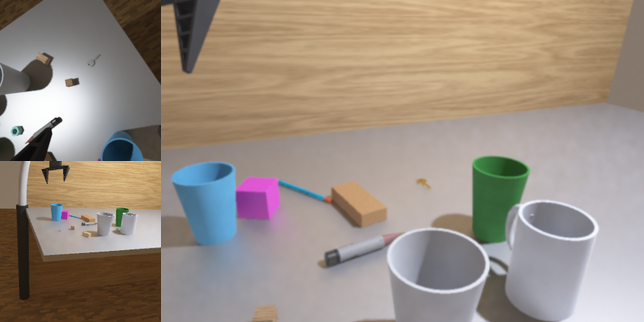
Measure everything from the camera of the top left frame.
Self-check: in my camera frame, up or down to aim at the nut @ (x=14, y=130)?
down
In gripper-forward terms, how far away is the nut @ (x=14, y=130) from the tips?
21.1 cm
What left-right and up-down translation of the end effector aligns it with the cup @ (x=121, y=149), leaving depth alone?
right: 6.0 cm and down: 19.8 cm
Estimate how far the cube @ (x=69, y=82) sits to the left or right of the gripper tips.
left: 7.2 cm
